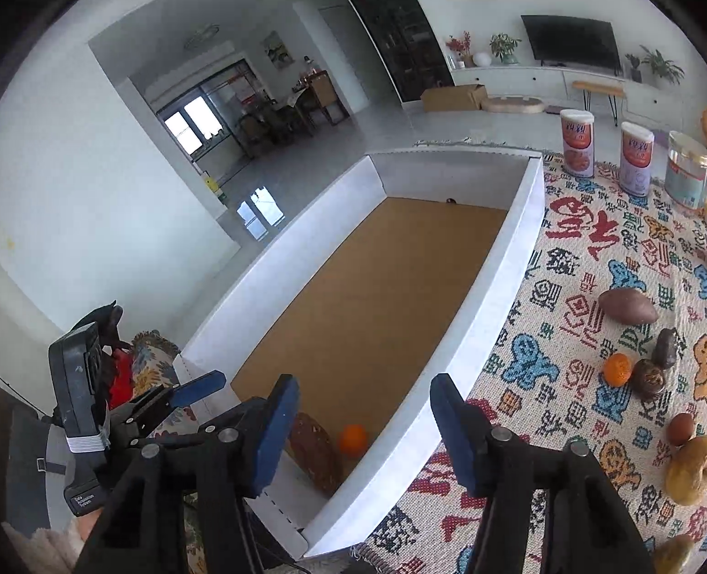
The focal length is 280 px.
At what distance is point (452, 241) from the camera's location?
1.253 ft

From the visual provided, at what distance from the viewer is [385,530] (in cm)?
18.4

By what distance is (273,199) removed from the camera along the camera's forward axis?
99.58 inches

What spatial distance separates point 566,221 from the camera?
1.036 feet

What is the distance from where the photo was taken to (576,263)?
270 millimetres

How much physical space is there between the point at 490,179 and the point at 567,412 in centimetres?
32.2

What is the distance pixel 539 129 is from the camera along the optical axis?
5.000 feet

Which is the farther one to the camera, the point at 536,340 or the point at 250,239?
the point at 250,239

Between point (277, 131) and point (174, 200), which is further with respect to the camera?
point (277, 131)

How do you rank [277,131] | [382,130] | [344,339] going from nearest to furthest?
1. [344,339]
2. [382,130]
3. [277,131]

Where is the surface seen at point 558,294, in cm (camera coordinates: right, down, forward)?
(23.4, 0.4, 26.1)

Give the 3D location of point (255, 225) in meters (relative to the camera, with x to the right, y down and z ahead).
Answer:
(-0.841, -0.539, 2.290)

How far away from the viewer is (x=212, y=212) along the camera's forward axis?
2.993 m

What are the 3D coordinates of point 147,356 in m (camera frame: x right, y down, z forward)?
(-0.739, 0.230, 0.785)

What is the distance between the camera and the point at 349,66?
11.199 feet

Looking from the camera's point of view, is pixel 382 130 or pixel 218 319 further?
pixel 382 130

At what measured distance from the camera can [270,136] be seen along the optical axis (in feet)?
14.195

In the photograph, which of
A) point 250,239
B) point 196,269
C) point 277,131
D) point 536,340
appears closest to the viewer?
point 536,340

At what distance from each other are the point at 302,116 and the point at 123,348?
3.907 meters

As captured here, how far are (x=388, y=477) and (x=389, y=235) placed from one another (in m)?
0.365

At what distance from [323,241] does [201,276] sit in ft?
5.837

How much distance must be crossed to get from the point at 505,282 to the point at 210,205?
3.429m

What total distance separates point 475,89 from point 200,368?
9.474ft
